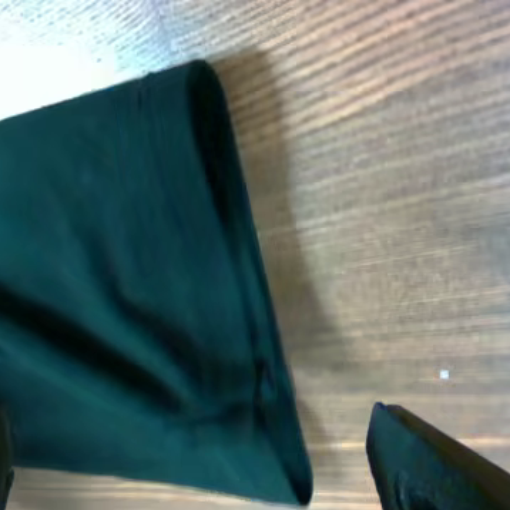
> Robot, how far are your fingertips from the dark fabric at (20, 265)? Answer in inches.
6.0 in
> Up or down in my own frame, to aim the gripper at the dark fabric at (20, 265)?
down
